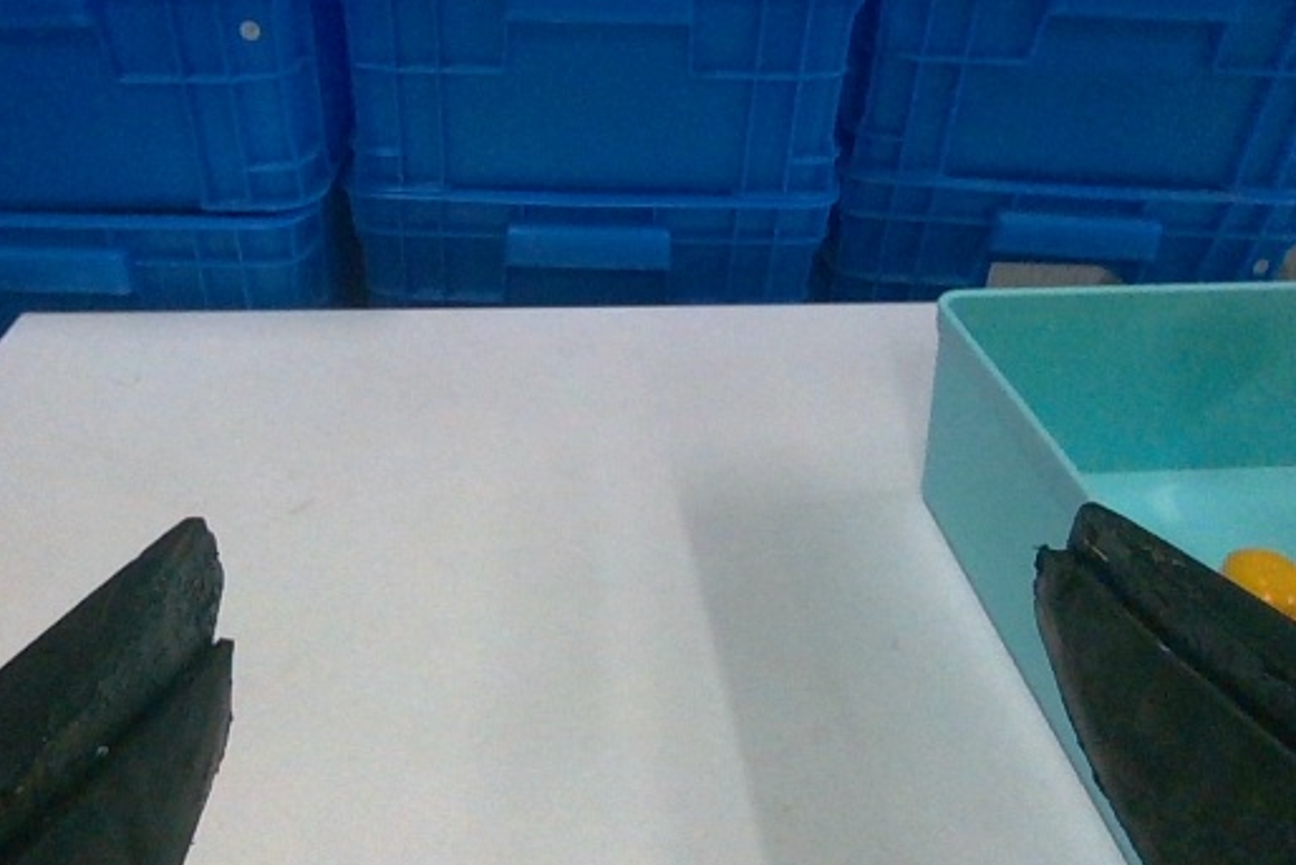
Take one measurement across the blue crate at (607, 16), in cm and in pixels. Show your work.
True size ≈ 28.5 cm
Opposite edges: (346, 16), (853, 16)
Size in the image = 853 - 346 = 507 px
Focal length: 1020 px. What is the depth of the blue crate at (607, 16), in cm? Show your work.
Depth = focal length × true size / size in the image = 1020 × 28.5 / 507 = 57.3 cm
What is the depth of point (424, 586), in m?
0.421
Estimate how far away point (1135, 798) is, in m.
0.093
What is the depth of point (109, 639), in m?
0.081
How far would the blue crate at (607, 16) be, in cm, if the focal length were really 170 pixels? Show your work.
Depth = focal length × true size / size in the image = 170 × 28.5 / 507 = 9.6 cm
